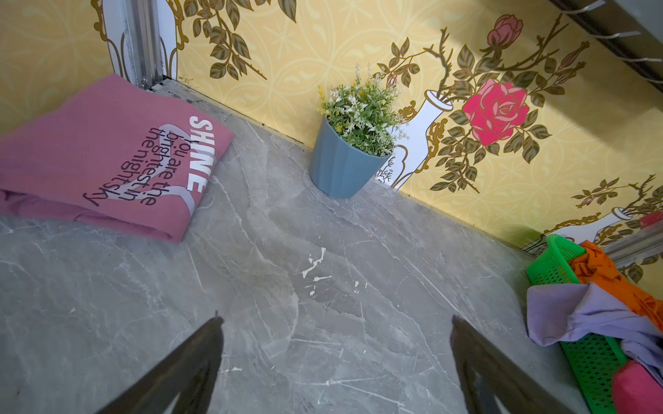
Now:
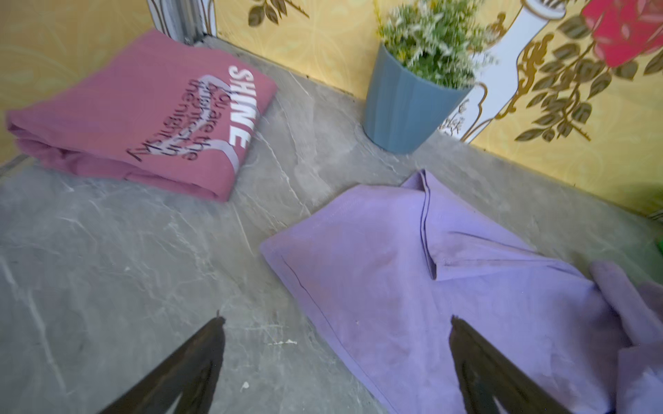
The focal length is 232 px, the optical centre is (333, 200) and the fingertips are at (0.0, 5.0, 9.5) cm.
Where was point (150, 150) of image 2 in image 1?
[108, 194]
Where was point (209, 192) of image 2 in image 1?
[164, 234]
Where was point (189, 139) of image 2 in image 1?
[148, 184]
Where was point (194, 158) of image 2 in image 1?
[152, 203]
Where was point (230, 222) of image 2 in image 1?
[183, 261]
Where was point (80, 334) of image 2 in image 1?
[16, 379]
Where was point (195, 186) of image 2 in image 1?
[151, 228]
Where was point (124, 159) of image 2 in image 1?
[80, 204]
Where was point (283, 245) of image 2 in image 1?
[234, 281]
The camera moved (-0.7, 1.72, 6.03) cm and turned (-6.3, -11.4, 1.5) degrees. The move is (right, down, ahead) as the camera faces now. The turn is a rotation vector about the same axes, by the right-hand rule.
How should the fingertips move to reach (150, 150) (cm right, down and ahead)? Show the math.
In image 1: (108, 194)
Lens distortion: small
Without the rotation = (108, 194) rotated by (6.3, 11.4, -1.5) degrees = (182, 176)
Shift in x = 182 − 150 = 32 px
Pixels from centre = 182 − 333 = -151 px
Depth = (focal length × move right − pixels from centre × move ahead) ÷ shift = (232 × (-0.7) − (-151) × 6.03) ÷ 32 = (-162.4 − (-910.53)) ÷ 32 = 748.13 ÷ 32 = 23.4 cm
Right of the camera ≈ -18.6 cm
Down from the camera ≈ -4.8 cm
Offset = (right, down, depth) − fingertips = (-18.6, -4.8, 23.4) − (0.0, 5.0, 9.5) = (-18.6, -9.8, 13.9) cm
If I closed now, would that point be between the fingertips? no
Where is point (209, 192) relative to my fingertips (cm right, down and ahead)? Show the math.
In image 1: (164, 234)
Lens distortion: small
Without the rotation = (164, 234) rotated by (6.3, 11.4, -1.5) degrees = (228, 209)
Shift in x = 228 − 209 = 19 px
Pixels from centre = 228 − 333 = -105 px
Depth = (focal length × move right − pixels from centre × move ahead) ÷ shift = (232 × (-0.7) − (-105) × 6.03) ÷ 19 = (-162.4 − (-633.15)) ÷ 19 = 470.75 ÷ 19 = 24.8 cm
Right of the camera = (x − centre x) × depth ÷ focal length = (209 − 333) × 24.8 ÷ 232 = -13.3 cm
Down from the camera = (y − centre y) × depth ÷ focal length = (192 − 200) × 24.8 ÷ 232 = -0.9 cm
Offset = (right, down, depth) − fingertips = (-13.3, -0.9, 24.8) − (0.0, 5.0, 9.5) = (-13.3, -5.9, 15.3) cm
If I closed now, would that point be between the fingertips? no
